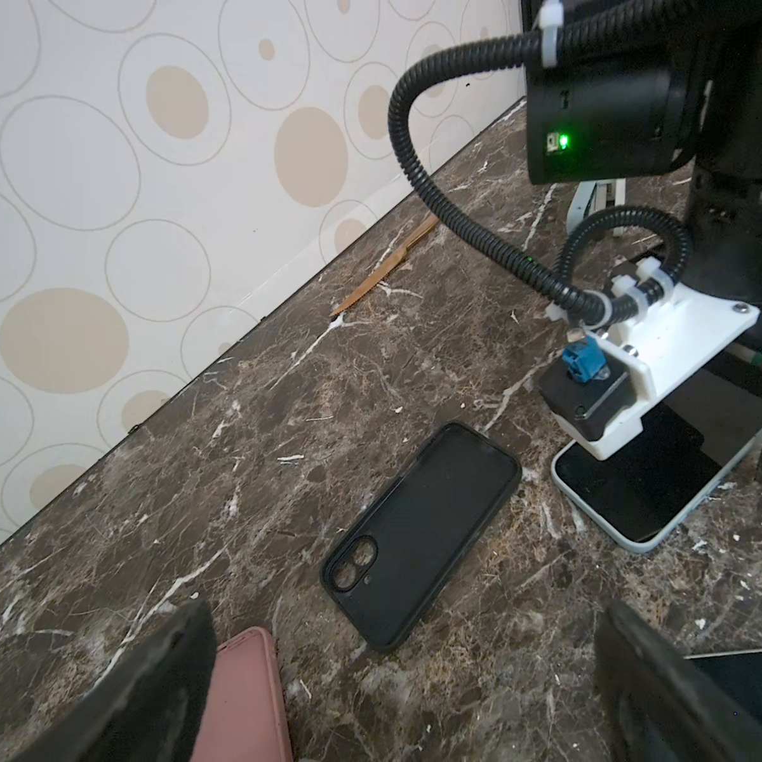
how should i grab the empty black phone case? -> grip it gently by its long side edges
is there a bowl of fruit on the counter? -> no, there isn't one
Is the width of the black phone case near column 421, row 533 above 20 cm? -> no
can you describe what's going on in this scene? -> a robot arm with a ribbed black cable reaches over a dark brown marbled surface. phones and phone cases are lying around on it, along with a long wooden-looking item near the wall. the wall behind has a pattern of beige circles and ovals.
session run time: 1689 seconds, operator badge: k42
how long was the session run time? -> the session run time was 1689 seconds.
